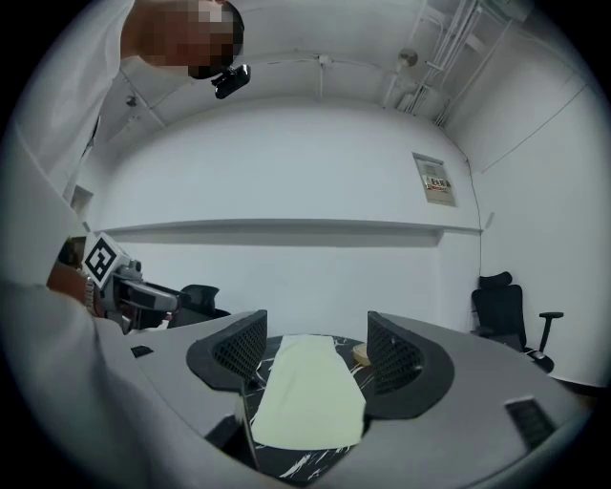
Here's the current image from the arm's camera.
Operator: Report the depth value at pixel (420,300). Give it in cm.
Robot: 95.2 centimeters
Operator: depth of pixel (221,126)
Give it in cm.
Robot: 113.4 centimeters
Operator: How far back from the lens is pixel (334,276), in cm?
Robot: 98.3 centimeters
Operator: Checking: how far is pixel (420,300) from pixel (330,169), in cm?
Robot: 125.4 centimeters
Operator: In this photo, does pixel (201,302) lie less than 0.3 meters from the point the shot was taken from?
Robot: nope
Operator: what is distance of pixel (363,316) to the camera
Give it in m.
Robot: 0.925 meters
